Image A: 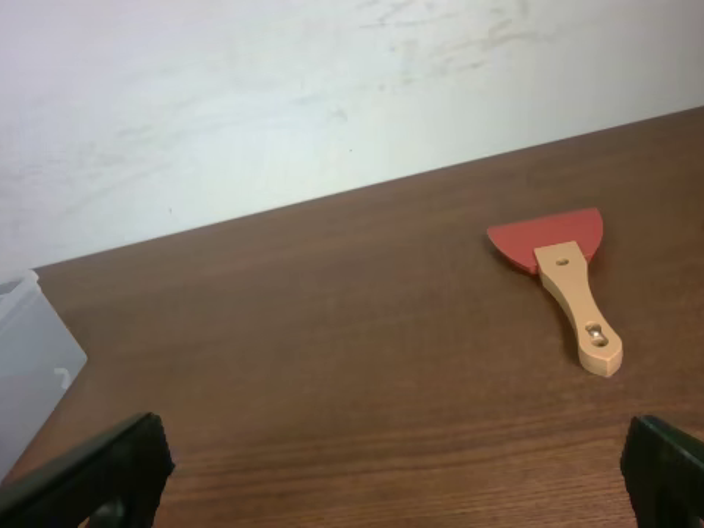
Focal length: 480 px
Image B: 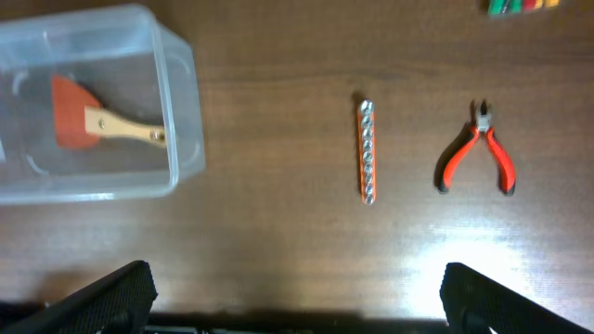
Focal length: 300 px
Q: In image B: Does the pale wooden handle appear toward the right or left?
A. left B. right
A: A. left
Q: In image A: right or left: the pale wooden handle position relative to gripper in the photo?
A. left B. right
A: B. right
